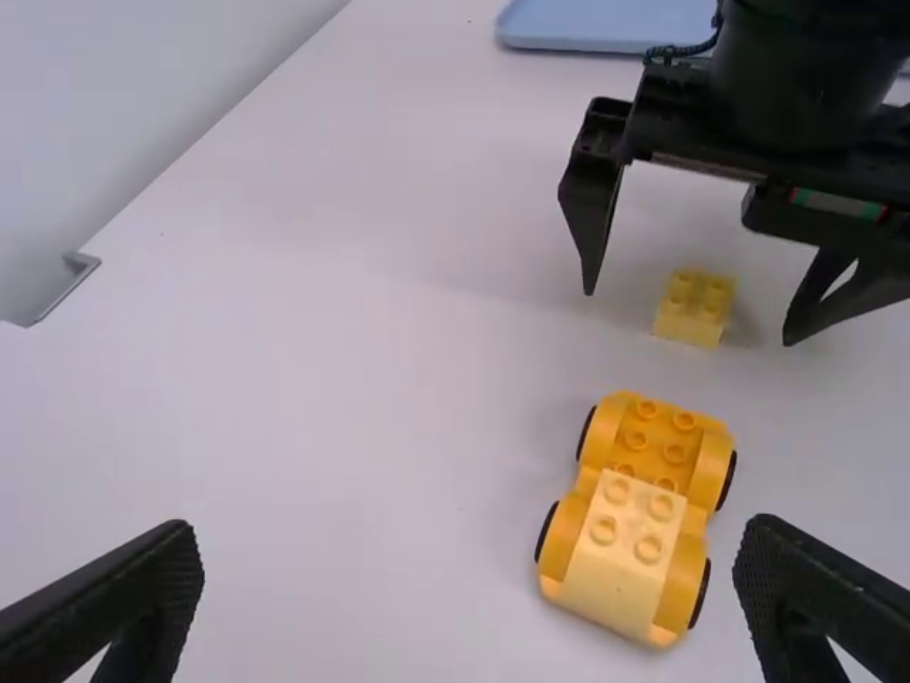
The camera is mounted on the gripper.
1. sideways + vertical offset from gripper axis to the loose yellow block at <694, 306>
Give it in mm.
113 mm to the right; 31 mm down
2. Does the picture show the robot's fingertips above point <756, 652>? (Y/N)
Y
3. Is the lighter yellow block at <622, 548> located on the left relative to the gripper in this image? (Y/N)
N
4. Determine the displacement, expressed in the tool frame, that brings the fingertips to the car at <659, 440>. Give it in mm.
80 mm to the right; 65 mm down; 121 mm forward
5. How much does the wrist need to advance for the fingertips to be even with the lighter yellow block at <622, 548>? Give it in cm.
about 7.1 cm
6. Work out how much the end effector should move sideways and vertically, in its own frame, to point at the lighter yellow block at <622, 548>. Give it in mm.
53 mm to the right; 74 mm down
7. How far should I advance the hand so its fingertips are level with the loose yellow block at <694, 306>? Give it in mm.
about 186 mm
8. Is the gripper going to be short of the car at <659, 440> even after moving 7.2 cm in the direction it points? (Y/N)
Y
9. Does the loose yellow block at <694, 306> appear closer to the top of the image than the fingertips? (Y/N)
Y
